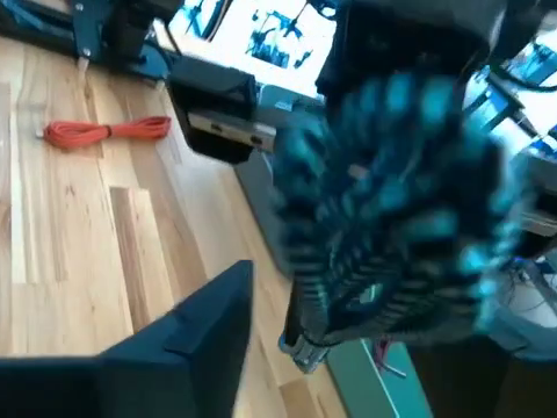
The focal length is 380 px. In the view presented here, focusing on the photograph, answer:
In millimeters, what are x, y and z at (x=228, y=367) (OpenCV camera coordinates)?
(-10, 33, 79)

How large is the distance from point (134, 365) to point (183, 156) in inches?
19.41

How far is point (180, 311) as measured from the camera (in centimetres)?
7.3

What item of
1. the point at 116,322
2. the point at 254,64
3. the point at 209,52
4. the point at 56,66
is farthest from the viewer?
the point at 254,64

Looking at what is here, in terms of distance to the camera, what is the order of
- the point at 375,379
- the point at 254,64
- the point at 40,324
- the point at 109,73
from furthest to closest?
1. the point at 254,64
2. the point at 109,73
3. the point at 375,379
4. the point at 40,324

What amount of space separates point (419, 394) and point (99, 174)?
1.554ft

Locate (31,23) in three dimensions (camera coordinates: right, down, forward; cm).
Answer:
(-30.6, -23.0, 47.3)

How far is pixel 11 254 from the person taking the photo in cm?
31.8

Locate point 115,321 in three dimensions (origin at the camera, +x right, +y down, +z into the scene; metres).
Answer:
(-0.143, 0.098, 0.333)

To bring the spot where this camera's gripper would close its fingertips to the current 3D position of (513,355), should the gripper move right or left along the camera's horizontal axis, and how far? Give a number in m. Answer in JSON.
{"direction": "right", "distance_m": 0.022}

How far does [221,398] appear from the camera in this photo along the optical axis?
0.243 ft

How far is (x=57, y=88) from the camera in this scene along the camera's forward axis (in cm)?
45.6

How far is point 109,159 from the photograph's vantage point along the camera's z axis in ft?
1.435

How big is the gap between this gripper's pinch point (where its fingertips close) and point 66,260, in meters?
0.309

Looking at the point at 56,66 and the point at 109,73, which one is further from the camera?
the point at 109,73

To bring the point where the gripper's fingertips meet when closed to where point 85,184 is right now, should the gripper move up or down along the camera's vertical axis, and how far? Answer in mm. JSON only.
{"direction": "up", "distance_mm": 45}

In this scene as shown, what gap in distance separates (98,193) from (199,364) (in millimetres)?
387

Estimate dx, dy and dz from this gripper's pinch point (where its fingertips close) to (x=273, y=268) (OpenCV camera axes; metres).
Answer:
(-0.021, 0.057, 0.371)

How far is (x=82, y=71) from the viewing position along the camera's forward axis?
498 millimetres

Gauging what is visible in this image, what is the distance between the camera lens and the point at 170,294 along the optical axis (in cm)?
37.7

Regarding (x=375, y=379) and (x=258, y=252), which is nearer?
(x=375, y=379)

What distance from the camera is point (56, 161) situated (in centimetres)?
39.6

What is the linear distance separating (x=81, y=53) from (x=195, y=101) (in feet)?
1.381

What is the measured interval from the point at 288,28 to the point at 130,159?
340.5 centimetres

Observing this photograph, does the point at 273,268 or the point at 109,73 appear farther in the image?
the point at 109,73

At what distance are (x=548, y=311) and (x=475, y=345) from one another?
10.818 feet

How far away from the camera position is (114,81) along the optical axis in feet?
1.714
